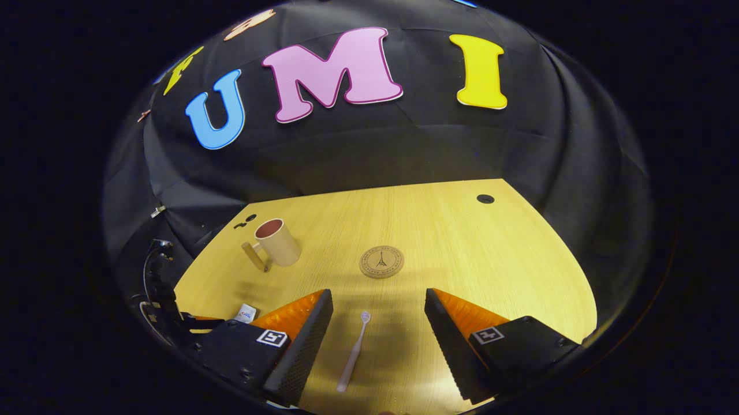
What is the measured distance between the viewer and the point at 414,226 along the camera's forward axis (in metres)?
0.439

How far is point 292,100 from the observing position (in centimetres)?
39.4

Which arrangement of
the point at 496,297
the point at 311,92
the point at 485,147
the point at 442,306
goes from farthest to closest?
the point at 485,147, the point at 311,92, the point at 496,297, the point at 442,306

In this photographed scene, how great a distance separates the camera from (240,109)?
0.387 meters

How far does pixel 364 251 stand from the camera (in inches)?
15.40

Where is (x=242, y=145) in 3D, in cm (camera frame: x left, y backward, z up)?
(44.1, -49.2, 26.4)

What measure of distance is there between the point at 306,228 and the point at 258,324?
44.5 centimetres

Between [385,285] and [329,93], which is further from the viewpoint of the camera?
[329,93]

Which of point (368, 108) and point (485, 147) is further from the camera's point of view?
point (485, 147)

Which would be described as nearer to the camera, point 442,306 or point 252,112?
point 442,306

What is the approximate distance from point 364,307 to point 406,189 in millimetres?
453

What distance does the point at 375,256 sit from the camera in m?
0.367

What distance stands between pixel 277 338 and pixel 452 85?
61.2cm

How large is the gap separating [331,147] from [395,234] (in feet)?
1.154

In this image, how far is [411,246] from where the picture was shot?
14.91 inches

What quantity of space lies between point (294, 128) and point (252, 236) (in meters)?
0.410

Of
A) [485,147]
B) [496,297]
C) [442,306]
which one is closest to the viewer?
[442,306]

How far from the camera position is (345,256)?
0.388 m

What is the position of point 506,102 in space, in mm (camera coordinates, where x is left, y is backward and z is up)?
(-413, -349, 379)

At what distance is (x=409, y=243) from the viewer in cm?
39.1

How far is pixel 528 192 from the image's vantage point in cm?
53.7

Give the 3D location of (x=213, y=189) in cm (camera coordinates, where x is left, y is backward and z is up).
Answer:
(72.4, -62.8, 11.9)

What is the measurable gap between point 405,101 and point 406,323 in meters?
0.561
